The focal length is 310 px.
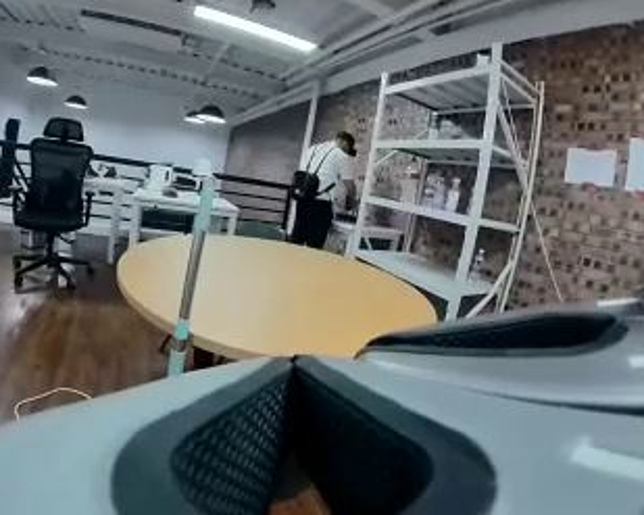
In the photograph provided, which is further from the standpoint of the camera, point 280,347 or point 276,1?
point 276,1

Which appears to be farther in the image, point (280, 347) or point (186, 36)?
point (186, 36)

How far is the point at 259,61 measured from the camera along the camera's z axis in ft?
13.56

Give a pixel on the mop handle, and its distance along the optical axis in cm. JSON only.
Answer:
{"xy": [186, 288], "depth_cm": 51.2}

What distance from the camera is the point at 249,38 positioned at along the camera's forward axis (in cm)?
311.2

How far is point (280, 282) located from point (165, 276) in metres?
0.33

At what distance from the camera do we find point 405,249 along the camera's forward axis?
105.08 inches

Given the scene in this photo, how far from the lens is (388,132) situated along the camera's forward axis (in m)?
2.91

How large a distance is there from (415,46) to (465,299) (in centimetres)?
238.6

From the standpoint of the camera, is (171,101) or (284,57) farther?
(171,101)

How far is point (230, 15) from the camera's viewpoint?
2058mm

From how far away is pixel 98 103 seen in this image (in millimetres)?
4019

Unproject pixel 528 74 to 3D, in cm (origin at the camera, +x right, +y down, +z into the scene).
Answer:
(144.3, -119.3, 173.2)

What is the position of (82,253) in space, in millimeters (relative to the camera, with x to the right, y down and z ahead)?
(-2252, 24, 2503)

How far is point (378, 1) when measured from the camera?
1.95 meters

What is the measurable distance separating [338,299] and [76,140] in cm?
250.0

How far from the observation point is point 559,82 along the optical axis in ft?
5.14

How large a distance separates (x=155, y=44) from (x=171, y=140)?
73.52 inches
